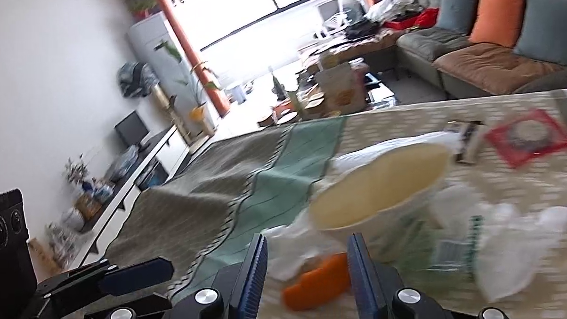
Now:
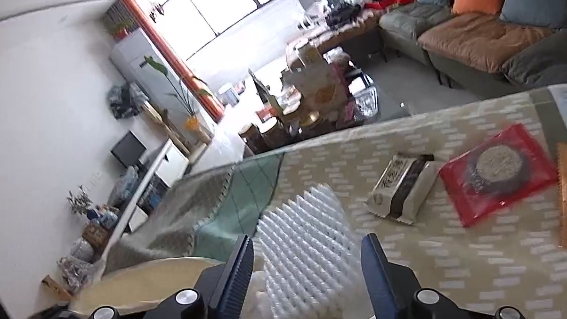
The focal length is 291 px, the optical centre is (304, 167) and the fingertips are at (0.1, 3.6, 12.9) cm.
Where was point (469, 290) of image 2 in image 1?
[524, 203]
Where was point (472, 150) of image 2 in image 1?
[510, 122]
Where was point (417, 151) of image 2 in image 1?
[469, 119]
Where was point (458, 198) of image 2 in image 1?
[504, 150]
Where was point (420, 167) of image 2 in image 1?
[474, 128]
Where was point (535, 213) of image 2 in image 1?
[560, 161]
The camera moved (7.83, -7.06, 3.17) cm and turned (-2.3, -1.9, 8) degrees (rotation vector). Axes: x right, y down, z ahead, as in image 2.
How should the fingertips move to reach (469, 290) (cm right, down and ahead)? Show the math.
In image 1: (524, 203)
Lens distortion: too large to triangulate
Depth by eye ≈ 13.0 cm
Right of the camera ≈ 9.1 cm
Down from the camera ≈ 6.8 cm
Offset = (right, down, depth) - fingertips = (9.1, 6.8, 13.0) - (0.1, 3.6, 12.9) = (9.0, 3.2, 0.1) cm
Is that point where the fingertips would close? no
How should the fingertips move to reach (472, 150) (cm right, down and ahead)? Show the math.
In image 1: (510, 122)
Lens distortion: too large to triangulate
Depth by eye ≈ 19.4 cm
Right of the camera ≈ 12.8 cm
Down from the camera ≈ -1.3 cm
Offset = (right, down, depth) - fingertips = (12.8, -1.3, 19.4) - (0.1, 3.6, 12.9) = (12.7, -4.9, 6.5) cm
Is that point where the fingertips would close? no
